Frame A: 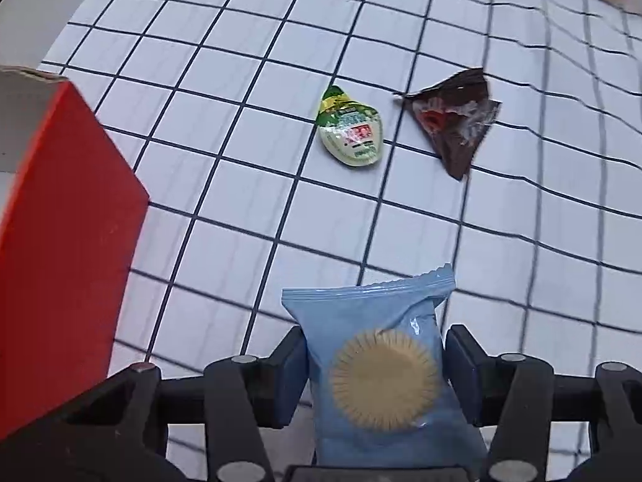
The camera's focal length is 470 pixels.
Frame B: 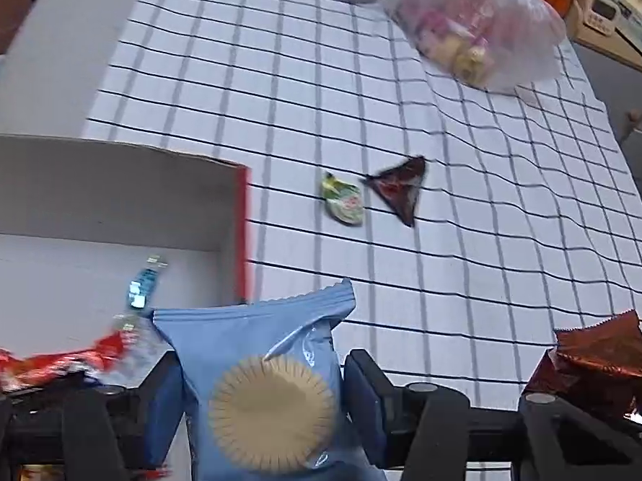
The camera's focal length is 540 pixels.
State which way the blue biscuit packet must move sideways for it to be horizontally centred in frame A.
left
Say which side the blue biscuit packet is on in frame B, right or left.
left
